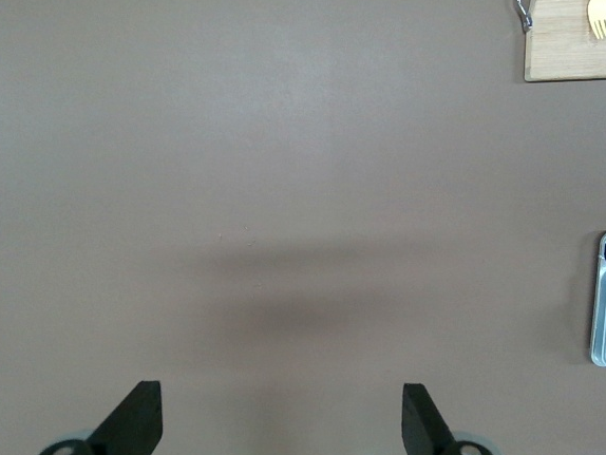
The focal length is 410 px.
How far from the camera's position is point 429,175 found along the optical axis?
1.804 ft

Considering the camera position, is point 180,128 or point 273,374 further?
point 273,374

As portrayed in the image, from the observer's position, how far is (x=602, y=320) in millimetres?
553

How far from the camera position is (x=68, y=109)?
54.0 cm

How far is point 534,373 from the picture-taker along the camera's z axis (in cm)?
59.8

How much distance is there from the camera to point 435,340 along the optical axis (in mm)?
590

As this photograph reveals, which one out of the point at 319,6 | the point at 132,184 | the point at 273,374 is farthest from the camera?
the point at 273,374

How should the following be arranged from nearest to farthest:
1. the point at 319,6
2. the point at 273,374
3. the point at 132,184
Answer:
the point at 319,6 < the point at 132,184 < the point at 273,374

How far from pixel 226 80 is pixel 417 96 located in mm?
248

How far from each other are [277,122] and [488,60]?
0.283m

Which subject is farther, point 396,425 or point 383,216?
point 396,425

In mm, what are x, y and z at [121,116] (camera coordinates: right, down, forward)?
(-237, -145, 541)

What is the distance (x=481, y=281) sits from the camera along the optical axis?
57.4 cm

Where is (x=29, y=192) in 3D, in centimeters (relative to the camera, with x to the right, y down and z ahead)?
(-37.3, -4.7, 55.9)

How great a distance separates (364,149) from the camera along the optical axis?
545 millimetres

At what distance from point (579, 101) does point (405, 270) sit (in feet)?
1.040

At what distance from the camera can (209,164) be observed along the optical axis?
550 mm

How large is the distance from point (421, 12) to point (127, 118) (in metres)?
0.402

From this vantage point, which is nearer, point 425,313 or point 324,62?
point 324,62

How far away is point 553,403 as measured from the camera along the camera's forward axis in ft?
1.988

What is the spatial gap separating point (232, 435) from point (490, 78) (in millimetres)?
629

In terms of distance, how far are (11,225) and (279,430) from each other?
48.6 cm

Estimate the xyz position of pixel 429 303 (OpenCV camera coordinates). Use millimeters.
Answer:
(181, 109, 581)
